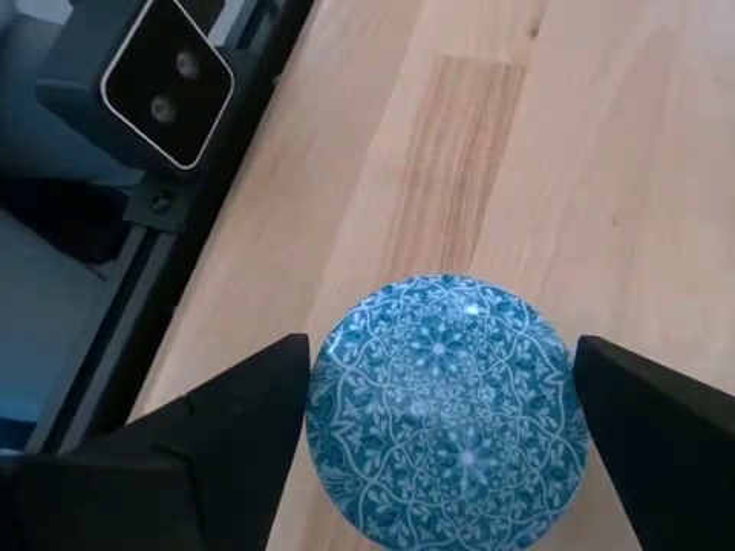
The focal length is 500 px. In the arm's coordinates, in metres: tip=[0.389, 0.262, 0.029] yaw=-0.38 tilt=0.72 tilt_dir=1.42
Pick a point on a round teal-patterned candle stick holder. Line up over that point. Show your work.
Round teal-patterned candle stick holder: at (446, 406)
Spot straight below the gripper: (450, 357)
Gap right in the picture ≈ -0.001 m
Gap up in the picture ≈ -0.011 m
Picture right, in the arm's axes = (cos(yaw), sin(yaw)) = (cos(-0.38), sin(-0.38)) = (0.929, -0.371)
Picture up, in the arm's axes = (-sin(yaw), cos(yaw)) = (0.371, 0.929)
Move = gap right × picture right + gap up × picture up = -0.001 × (0.929, -0.371) + (-0.011) × (0.371, 0.929) = (-0.005, -0.010) m
Target = tip + move = (0.389, 0.262) + (-0.005, -0.010) = (0.384, 0.252) m
Length of the move = √((-0.005)² + (-0.010)²) = 0.011 m
Lined up before the move (within 0.02 m)? 0.011 < 0.02, so yes
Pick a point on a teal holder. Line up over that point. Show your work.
Teal holder: at (320, 414)
Spot straight below the gripper: (450, 357)
Gap right in the picture ≈ -0.026 m
Gap up in the picture ≈ -0.013 m
Picture right, in the arm's axes = (cos(yaw), sin(yaw)) = (cos(-0.38), sin(-0.38)) = (0.929, -0.371)
Picture up, in the arm's axes = (-sin(yaw), cos(yaw)) = (0.371, 0.929)
Move = gap right × picture right + gap up × picture up = -0.026 × (0.929, -0.371) + (-0.013) × (0.371, 0.929) = (-0.029, -0.002) m
Target = tip + move = (0.389, 0.262) + (-0.029, -0.002) = (0.360, 0.260) m
Length of the move = √((-0.029)² + (-0.002)²) = 0.029 m
Lined up before the move (within 0.02 m)? 0.029 ≥ 0.02, so no
